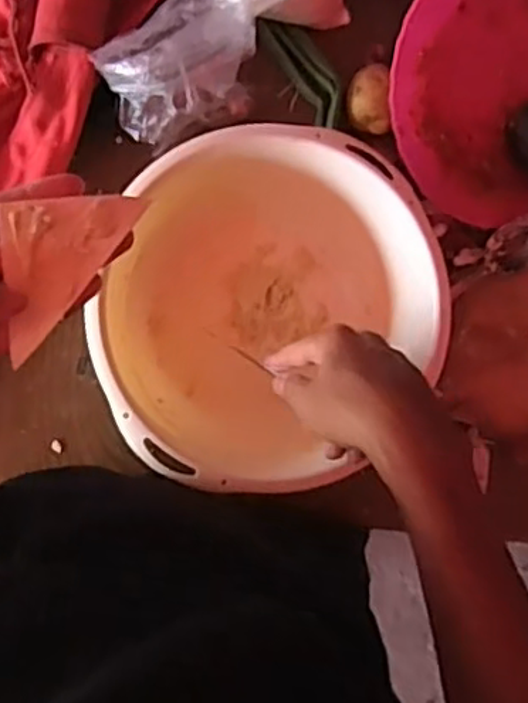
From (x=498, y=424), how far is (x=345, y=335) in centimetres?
23.7

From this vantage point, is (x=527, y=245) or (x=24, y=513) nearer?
(x=24, y=513)

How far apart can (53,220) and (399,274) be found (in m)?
0.314

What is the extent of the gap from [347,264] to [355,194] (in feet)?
0.269

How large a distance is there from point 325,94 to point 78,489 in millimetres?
388

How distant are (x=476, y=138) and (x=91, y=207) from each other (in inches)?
16.63

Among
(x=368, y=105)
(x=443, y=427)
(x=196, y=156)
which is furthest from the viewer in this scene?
(x=368, y=105)

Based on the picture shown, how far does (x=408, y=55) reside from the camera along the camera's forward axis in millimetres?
613

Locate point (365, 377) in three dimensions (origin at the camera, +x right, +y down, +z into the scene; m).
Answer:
(0.056, 0.015, 0.467)

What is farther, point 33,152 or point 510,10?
point 510,10

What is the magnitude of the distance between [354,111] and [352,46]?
6.8 cm

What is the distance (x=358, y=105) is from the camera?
65.1 centimetres

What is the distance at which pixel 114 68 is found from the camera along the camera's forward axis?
1.802 ft

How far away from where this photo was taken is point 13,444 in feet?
2.023

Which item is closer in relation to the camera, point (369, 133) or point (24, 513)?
point (24, 513)

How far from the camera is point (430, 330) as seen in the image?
23.11 inches

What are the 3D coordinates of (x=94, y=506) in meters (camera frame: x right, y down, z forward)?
(-0.091, 0.084, 0.435)

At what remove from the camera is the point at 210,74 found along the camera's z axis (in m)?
0.585

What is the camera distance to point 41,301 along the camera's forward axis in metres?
0.347

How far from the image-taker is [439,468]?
0.438 metres

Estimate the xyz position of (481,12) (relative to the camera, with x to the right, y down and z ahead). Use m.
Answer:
(0.168, -0.264, 0.645)

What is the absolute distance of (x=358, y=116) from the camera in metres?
0.654

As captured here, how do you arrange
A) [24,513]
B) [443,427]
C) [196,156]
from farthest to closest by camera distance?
[196,156] → [443,427] → [24,513]
